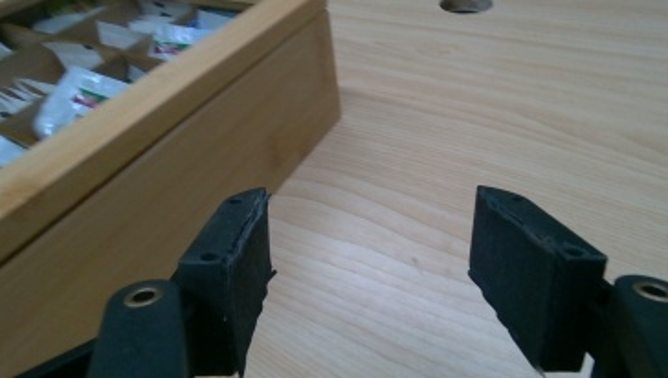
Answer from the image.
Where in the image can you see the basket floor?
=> I can't find the basket floor in this picture.
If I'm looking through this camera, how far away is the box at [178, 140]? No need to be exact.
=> Around 0.16 m.
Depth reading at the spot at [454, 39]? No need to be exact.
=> Around 0.33 m.
